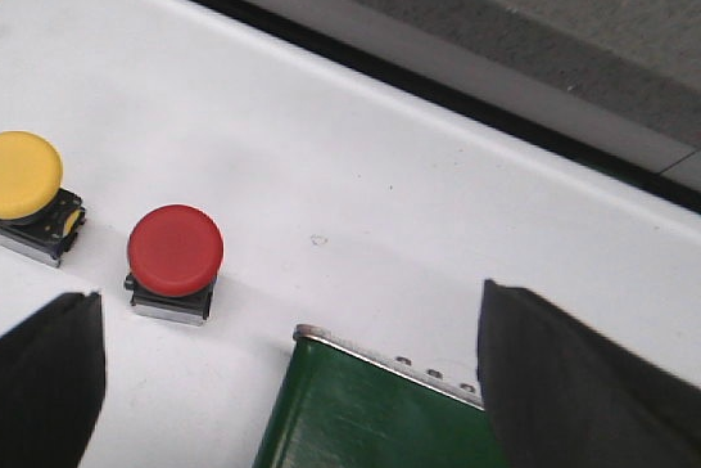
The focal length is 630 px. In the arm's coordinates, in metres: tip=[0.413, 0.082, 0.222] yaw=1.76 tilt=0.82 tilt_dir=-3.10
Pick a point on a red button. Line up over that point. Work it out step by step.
Red button: pixel (175, 244)
Where the gripper would land: (202, 441)
Error right in the picture ≈ -0.023 m
Error up in the picture ≈ 0.067 m
Picture right, in the arm's axes = (cos(yaw), sin(yaw)) = (cos(1.76), sin(1.76)) = (-0.188, 0.982)
Picture up, in the arm's axes = (-sin(yaw), cos(yaw)) = (-0.982, -0.188)
Move = error right × picture right + error up × picture up = -0.023 × (-0.188, 0.982) + 0.067 × (-0.982, -0.188) = (-0.061, -0.035) m
Goal = tip + move = (0.413, 0.082) + (-0.061, -0.035) = (0.352, 0.047) m
Length of the move = √((-0.061)² + (-0.035)²) = 0.070 m
Lined up already (within 0.02 m)? 0.070 ≥ 0.02, so no
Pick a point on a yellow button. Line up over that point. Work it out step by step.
Yellow button: pixel (12, 171)
Where the gripper would land: (202, 441)
Error right in the picture ≈ -0.089 m
Error up in the picture ≈ 0.093 m
Picture right, in the arm's axes = (cos(yaw), sin(yaw)) = (cos(1.76), sin(1.76)) = (-0.188, 0.982)
Picture up, in the arm's axes = (-sin(yaw), cos(yaw)) = (-0.982, -0.188)
Move = error right × picture right + error up × picture up = -0.089 × (-0.188, 0.982) + 0.093 × (-0.982, -0.188) = (-0.075, -0.105) m
Goal = tip + move = (0.413, 0.082) + (-0.075, -0.105) = (0.338, -0.023) m
Length of the move = √((-0.075)² + (-0.105)²) = 0.129 m
Lined up already (within 0.02 m)? 0.129 ≥ 0.02, so no
